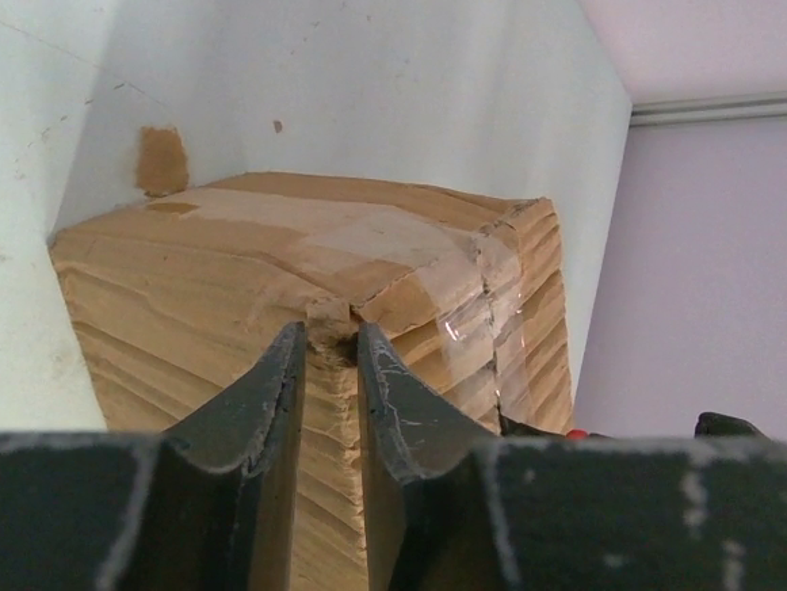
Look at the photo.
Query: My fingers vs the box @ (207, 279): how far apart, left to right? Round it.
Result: 4 cm to the left
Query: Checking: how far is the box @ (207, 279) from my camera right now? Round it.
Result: 19 cm
